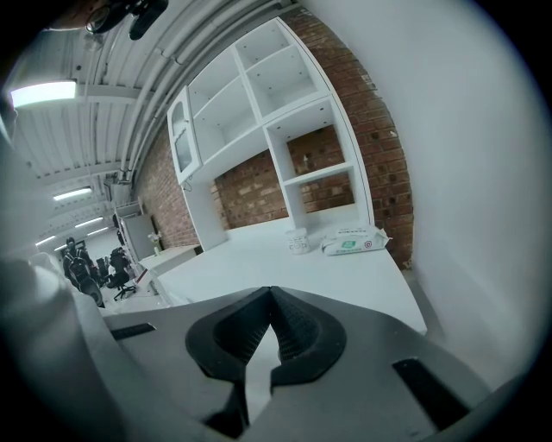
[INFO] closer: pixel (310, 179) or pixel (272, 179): Pixel (310, 179)
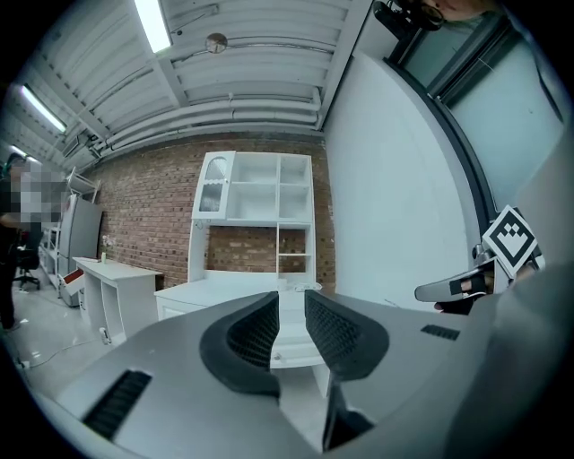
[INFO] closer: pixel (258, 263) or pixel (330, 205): Pixel (258, 263)
